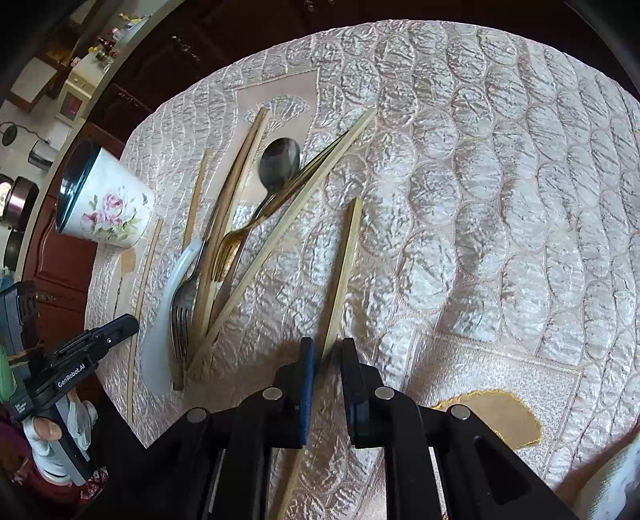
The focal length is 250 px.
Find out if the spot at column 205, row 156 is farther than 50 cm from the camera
No.
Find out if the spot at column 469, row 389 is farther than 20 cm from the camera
No.
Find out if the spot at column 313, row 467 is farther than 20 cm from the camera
No.
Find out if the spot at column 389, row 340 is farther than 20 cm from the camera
No.
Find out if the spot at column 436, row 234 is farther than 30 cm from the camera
No.
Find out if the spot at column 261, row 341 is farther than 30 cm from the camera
No.
